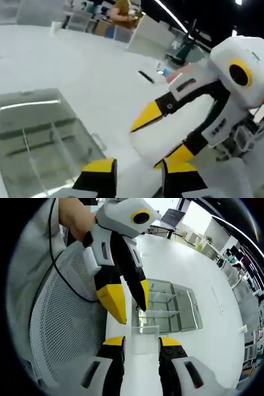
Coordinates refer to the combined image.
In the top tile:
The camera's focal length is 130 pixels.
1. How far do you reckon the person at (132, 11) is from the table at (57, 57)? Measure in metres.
1.438 m
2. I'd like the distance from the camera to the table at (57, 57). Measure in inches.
18.1 in
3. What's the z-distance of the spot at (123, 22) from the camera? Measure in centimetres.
151.4 cm
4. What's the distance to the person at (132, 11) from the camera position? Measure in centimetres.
146.5 cm
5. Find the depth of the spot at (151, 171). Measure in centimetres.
25.7 cm
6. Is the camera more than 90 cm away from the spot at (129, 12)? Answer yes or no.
yes
